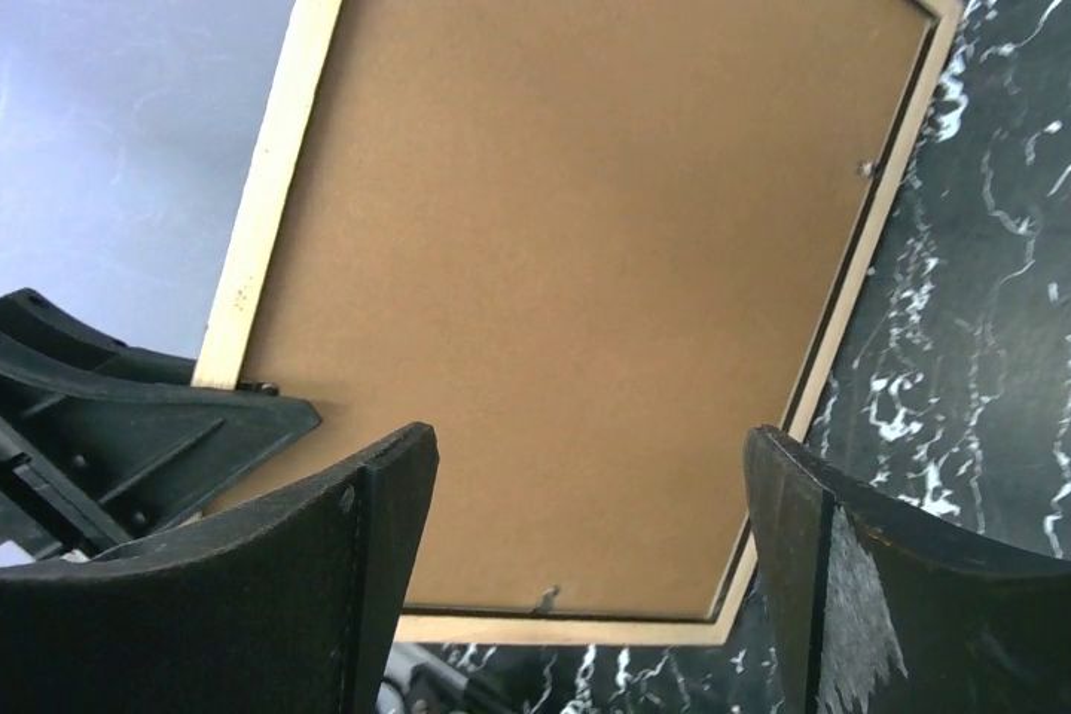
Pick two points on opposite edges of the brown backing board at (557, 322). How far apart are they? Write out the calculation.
Actual size ≈ 35.2 cm
Endpoints: (210, 322), (848, 322)
Apparent size = 848 - 210 = 638 px
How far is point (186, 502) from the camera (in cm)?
25.5
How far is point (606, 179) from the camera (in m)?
0.32
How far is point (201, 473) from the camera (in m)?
0.26
